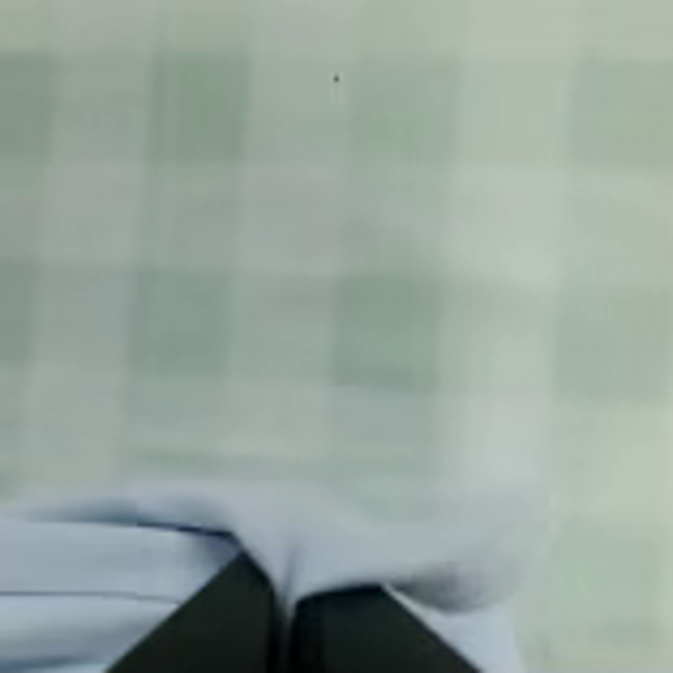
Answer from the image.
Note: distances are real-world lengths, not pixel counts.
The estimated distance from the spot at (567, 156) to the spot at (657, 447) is 106 mm.
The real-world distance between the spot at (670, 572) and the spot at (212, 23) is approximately 250 mm.
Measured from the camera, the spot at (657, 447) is 321 mm away.
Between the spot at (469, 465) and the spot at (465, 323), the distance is 47 mm.
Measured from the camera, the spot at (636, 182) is 349 mm away.
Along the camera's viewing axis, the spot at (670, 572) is 312 mm out.
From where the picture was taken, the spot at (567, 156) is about 352 mm away.
